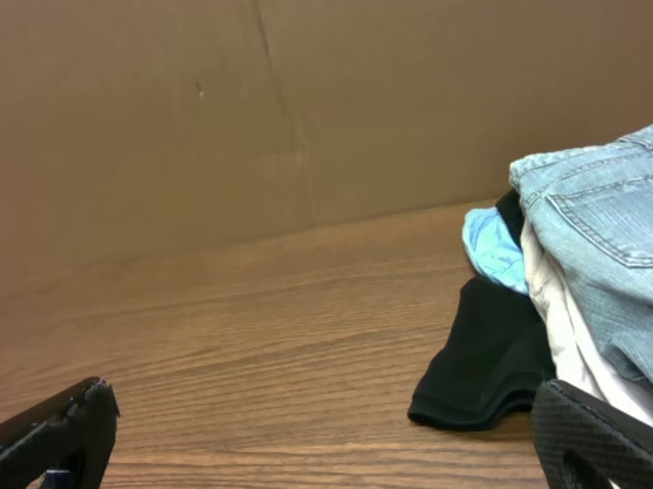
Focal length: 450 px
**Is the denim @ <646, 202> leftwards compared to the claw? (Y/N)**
N

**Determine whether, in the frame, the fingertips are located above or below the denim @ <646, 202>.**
The fingertips appear below the denim @ <646, 202> in the frame.

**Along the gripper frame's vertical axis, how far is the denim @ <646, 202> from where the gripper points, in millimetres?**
Move the gripper 42 millimetres down.

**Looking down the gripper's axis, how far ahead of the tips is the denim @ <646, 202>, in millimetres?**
Estimated 246 millimetres.

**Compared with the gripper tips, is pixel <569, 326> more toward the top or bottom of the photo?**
Pixel <569, 326> is closer to the top edge than the gripper tips.

